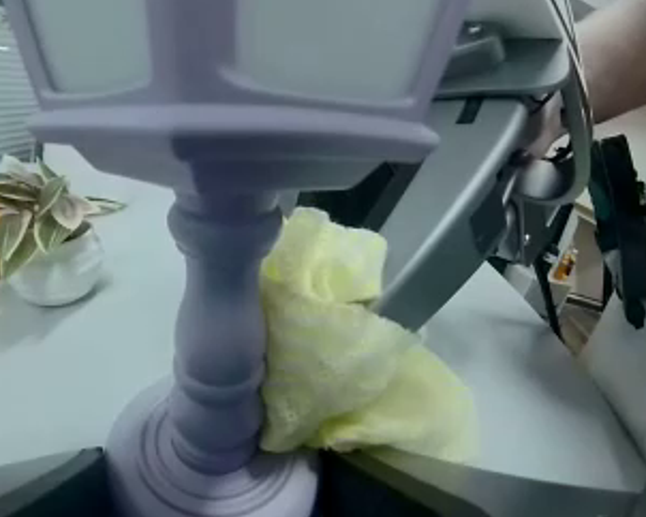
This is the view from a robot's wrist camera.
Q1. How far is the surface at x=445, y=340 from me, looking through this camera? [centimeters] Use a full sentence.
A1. The camera is separated from the surface at x=445, y=340 by 20.9cm.

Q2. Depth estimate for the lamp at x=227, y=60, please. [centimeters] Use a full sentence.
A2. The z-distance from the camera to the lamp at x=227, y=60 is 3.2cm.

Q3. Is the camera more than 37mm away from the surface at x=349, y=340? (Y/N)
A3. Y.

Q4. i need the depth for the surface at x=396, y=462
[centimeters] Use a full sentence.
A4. Measured from the camera, the surface at x=396, y=462 is 6.8cm away.

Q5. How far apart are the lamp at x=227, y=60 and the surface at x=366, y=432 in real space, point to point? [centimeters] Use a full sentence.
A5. Between the lamp at x=227, y=60 and the surface at x=366, y=432, the distance is 9.9cm.

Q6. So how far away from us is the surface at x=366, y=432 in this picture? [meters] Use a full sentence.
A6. The surface at x=366, y=432 sits 0.092m from the camera.

